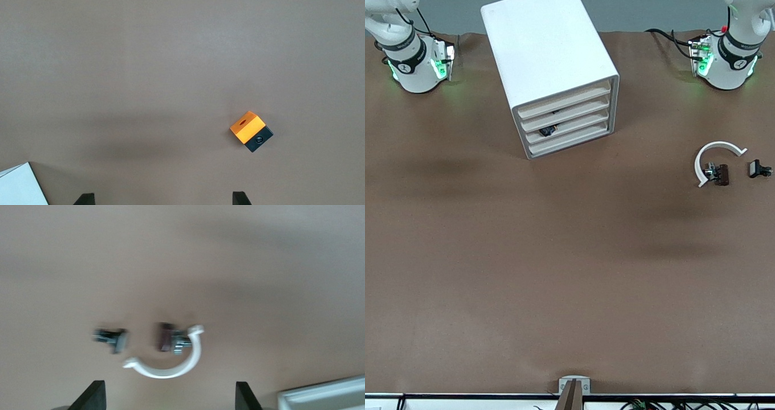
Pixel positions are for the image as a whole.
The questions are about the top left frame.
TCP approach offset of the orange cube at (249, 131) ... 40.4 centimeters
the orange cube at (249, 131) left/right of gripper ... right
